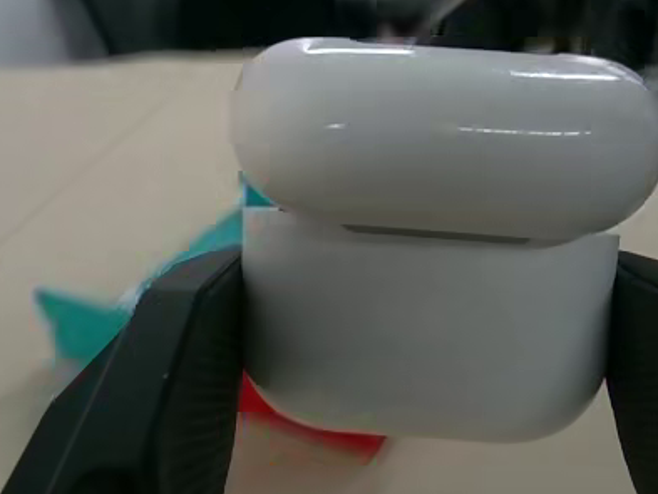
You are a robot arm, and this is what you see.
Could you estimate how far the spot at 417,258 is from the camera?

I'd say 3.3 inches.

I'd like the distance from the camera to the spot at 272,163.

Roughly 3.1 inches from the viewpoint.

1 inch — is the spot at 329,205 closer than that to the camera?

no

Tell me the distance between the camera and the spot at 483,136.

About 2.9 inches from the camera.

